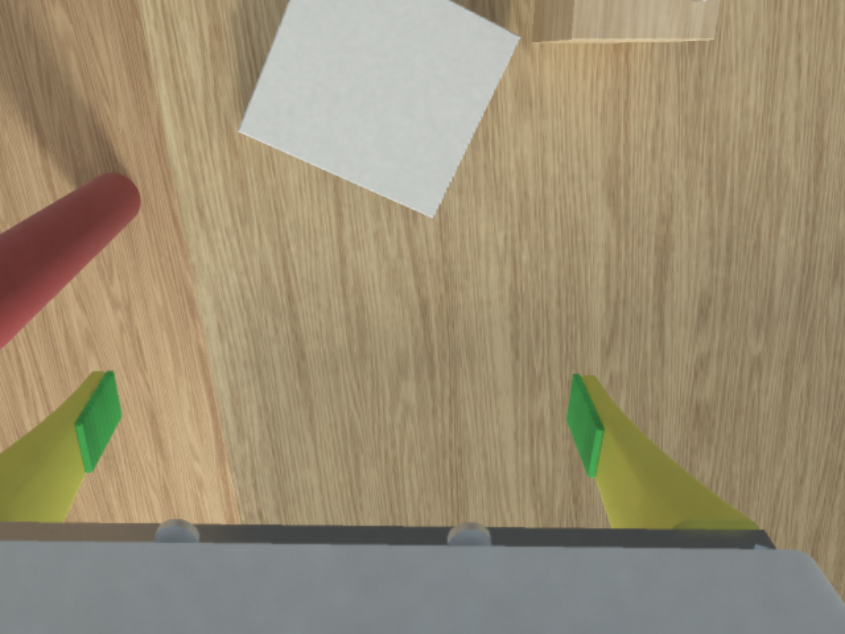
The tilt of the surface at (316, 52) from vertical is 90°.
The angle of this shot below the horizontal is 69°.
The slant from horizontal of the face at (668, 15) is 0°.
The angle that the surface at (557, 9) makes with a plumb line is 0°.
